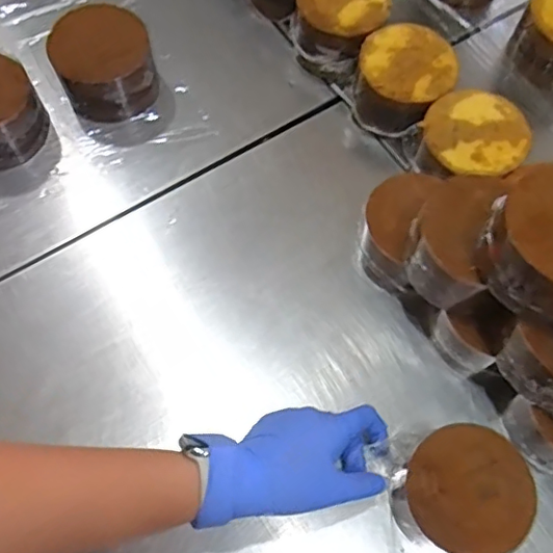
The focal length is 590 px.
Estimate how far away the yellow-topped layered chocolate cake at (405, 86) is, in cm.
60.4
